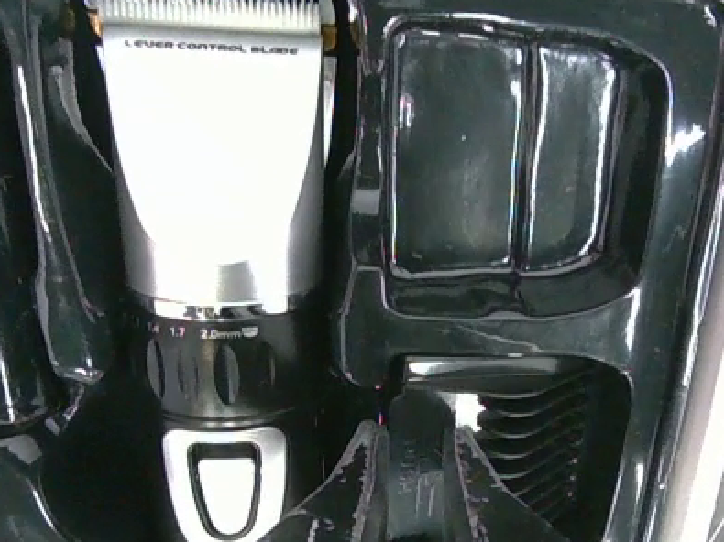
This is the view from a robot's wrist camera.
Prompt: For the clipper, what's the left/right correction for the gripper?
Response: Left: 3.4 cm.

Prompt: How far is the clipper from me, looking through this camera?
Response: Approx. 12.0 cm.

